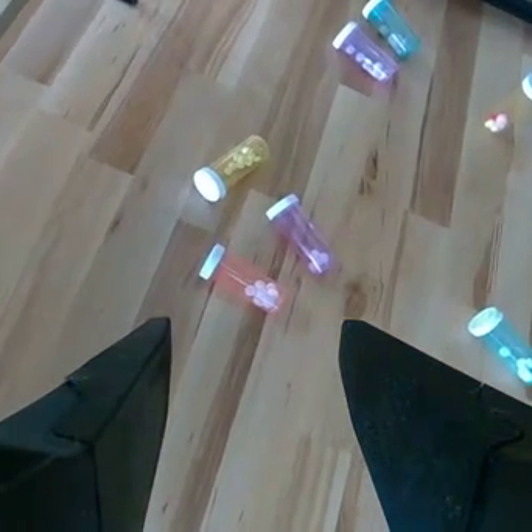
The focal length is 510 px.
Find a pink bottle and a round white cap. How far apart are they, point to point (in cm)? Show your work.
Pink bottle: pixel (290, 221), depth ~ 38.7 cm
Round white cap: pixel (207, 181), depth ~ 38.1 cm
Offset in the image plane ~ 7.0 cm
Depth offset = 38.7 - 38.1 = 0.6 cm
Straight-line distance = sqrt(offset in the image plane**2 + depth offset**2) = sqrt(7.0**2 + 0.6**2) = 7.0 cm
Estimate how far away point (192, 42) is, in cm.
44.3
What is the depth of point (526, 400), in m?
0.397
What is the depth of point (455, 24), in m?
0.530
